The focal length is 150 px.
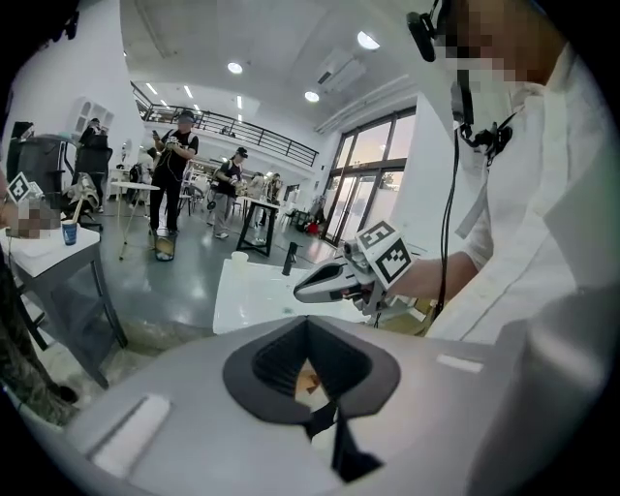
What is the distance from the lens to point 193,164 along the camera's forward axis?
14.786 ft

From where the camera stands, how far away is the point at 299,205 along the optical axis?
20.472 feet

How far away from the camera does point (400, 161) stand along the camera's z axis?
2771 millimetres

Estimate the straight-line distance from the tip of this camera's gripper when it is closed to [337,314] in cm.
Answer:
50.4

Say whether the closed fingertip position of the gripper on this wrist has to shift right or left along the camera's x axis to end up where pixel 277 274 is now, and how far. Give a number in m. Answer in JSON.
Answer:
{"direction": "left", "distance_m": 0.165}

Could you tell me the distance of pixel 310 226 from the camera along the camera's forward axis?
5074mm

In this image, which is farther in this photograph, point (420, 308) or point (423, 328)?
point (420, 308)

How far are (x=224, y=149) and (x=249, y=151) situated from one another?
99.5 cm

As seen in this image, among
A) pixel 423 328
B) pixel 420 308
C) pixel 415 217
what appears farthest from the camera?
pixel 415 217

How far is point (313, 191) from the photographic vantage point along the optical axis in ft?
18.46

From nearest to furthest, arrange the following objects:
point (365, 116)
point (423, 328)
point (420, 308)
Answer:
point (423, 328)
point (420, 308)
point (365, 116)

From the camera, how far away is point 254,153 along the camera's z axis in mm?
4934

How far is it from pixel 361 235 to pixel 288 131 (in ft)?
22.34

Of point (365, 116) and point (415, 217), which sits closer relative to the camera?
point (415, 217)

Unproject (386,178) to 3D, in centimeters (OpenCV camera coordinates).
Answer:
(192.5, -171.6, 322.4)

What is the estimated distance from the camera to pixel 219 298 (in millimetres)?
407

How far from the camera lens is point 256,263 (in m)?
0.71

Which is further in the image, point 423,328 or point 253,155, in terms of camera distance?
point 253,155

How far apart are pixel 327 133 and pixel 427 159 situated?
15.818 ft

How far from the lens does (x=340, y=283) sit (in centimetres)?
22.0

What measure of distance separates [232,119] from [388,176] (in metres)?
5.72

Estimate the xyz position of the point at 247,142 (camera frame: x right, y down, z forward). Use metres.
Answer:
(-2.335, -3.963, 4.623)

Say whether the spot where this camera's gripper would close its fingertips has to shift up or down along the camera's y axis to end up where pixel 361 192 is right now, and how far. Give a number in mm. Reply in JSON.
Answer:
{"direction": "up", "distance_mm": 1618}

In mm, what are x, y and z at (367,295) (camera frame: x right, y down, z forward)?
(96, 80, 224)

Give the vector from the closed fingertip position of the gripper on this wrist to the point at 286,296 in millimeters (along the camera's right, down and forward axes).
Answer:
(-102, 153, 472)

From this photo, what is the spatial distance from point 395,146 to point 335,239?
122.27 inches

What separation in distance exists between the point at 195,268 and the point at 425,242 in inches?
126.04
